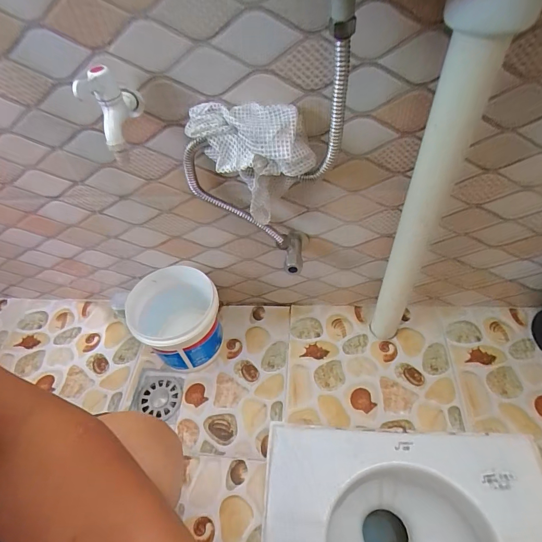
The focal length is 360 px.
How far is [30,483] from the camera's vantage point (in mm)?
239

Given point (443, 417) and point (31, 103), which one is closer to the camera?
point (31, 103)

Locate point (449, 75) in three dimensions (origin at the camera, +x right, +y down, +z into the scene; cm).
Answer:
(17.4, -19.1, 35.3)

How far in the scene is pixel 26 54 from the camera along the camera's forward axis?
0.429 meters

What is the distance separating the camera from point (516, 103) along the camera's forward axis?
424 millimetres

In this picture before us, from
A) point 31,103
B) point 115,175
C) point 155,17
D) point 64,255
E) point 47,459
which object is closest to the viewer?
point 47,459

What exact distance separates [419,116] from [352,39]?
0.471 feet

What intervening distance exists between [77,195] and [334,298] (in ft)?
1.660

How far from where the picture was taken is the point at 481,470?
1.814ft

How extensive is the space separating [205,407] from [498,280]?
58.6 cm

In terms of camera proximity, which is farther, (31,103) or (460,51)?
(31,103)

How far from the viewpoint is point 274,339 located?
725 mm

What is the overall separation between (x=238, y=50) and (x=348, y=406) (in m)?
0.557

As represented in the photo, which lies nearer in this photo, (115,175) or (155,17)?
(155,17)

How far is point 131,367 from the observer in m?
0.707

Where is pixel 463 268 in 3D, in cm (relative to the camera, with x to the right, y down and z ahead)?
(34.8, -0.4, 65.5)

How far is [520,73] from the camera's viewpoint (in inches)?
15.71

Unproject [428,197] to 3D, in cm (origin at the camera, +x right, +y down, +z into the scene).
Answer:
(20.7, -9.7, 47.5)

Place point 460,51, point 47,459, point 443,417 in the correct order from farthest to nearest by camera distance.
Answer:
point 443,417
point 460,51
point 47,459

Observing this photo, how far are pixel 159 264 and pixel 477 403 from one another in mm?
623

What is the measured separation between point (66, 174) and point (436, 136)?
1.715 feet

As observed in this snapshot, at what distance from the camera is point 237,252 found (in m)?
0.660

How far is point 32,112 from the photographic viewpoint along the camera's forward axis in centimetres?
48.2
